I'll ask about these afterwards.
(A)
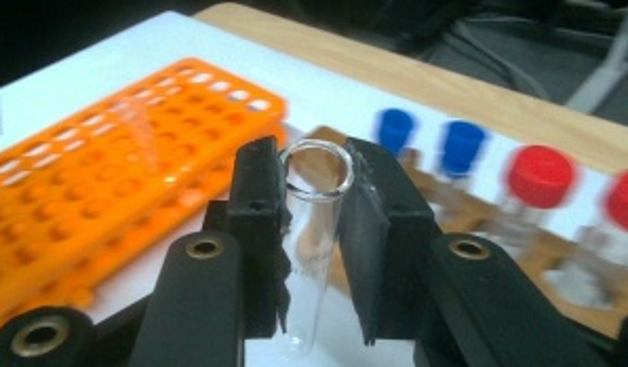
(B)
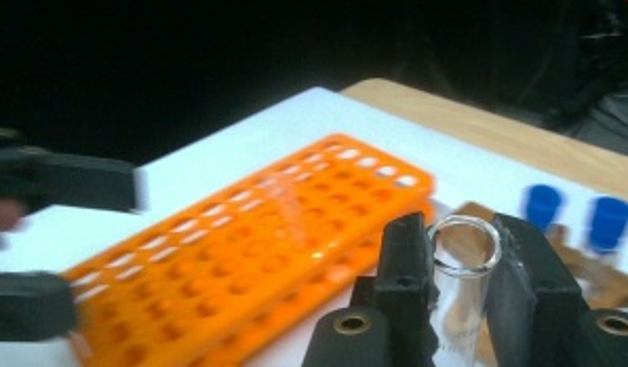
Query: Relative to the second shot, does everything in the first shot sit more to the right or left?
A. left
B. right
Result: A
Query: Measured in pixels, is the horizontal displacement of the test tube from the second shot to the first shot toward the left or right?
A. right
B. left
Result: B
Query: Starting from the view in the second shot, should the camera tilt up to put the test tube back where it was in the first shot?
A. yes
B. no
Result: B
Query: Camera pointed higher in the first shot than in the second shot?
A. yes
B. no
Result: B
